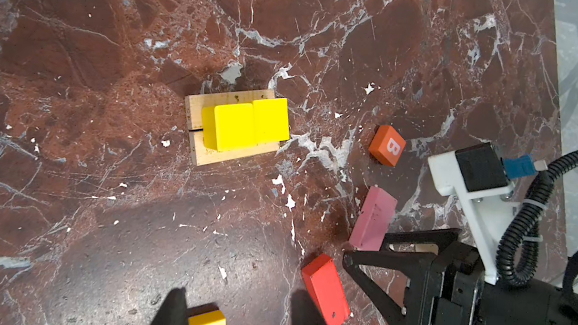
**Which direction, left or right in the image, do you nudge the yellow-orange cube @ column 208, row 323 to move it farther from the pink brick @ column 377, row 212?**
Left.

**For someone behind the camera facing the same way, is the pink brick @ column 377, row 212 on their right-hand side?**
Yes.

